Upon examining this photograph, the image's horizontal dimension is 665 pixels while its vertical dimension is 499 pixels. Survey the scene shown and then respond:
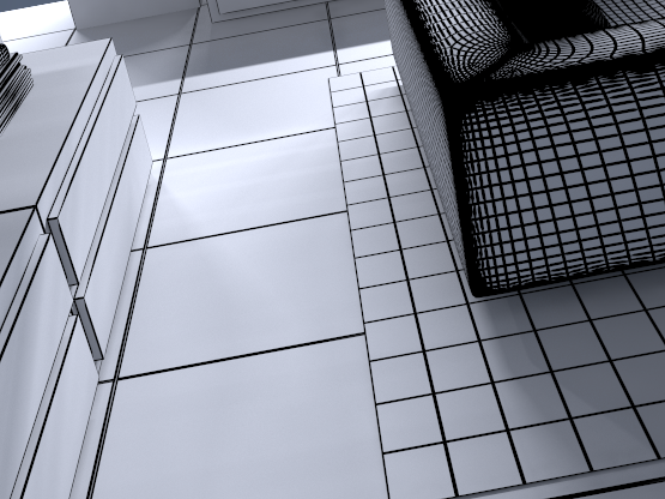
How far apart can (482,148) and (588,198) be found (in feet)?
0.85

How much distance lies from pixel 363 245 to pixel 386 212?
17 cm

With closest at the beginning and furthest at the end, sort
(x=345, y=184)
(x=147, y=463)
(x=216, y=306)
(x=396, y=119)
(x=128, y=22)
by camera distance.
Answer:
(x=147, y=463) → (x=216, y=306) → (x=345, y=184) → (x=396, y=119) → (x=128, y=22)

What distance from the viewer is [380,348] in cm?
230

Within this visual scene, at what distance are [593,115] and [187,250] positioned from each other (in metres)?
1.23

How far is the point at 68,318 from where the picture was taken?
2.24m

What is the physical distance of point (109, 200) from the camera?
8.95 ft

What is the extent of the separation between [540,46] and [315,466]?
962mm

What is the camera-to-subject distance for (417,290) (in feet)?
8.09

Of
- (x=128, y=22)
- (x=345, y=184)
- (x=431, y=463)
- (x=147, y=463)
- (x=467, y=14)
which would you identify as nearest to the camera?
(x=431, y=463)

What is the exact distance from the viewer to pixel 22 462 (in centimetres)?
179

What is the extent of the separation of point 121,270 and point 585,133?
123 cm

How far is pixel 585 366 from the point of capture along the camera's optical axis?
211 centimetres

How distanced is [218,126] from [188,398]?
5.00ft

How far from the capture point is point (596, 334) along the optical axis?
7.21ft

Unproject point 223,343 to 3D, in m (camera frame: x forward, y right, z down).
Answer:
(2.43, -0.25, 0.21)

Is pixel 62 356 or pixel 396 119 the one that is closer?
pixel 62 356

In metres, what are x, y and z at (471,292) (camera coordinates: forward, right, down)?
(2.27, 0.30, 0.09)

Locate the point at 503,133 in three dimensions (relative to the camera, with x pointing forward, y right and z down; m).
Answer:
(2.08, 0.34, -0.23)

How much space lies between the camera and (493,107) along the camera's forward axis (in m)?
2.06

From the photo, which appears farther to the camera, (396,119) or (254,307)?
(396,119)

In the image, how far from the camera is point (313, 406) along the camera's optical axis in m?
2.17
